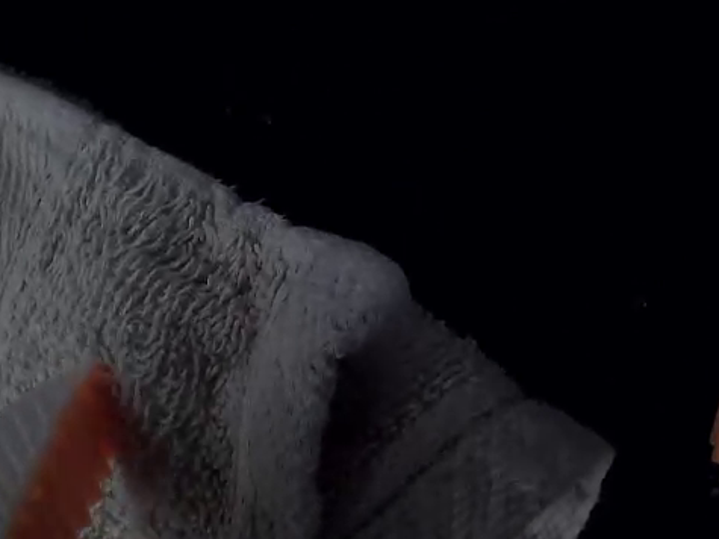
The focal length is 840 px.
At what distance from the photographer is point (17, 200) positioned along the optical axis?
0.413ft

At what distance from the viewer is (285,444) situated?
0.104 meters

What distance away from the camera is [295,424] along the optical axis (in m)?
0.102

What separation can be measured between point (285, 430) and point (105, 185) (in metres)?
0.047

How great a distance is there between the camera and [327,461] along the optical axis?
0.104m

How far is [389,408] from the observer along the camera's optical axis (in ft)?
0.345

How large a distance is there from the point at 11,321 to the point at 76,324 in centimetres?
1.5

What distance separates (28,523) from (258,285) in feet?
0.147

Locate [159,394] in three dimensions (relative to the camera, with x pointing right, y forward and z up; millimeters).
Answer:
(-28, 115, -18)

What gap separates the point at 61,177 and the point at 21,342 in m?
0.027

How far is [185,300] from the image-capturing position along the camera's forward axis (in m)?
0.114

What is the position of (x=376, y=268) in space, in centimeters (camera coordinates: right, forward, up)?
(0.2, 10.0, 0.0)

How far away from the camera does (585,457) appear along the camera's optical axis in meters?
0.106

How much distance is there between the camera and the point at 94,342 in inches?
4.71

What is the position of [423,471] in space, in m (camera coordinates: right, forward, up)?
(0.008, 0.104, -0.026)

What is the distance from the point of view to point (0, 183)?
0.417 feet

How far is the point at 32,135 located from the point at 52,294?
0.087ft

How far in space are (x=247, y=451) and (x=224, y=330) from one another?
1.7 centimetres
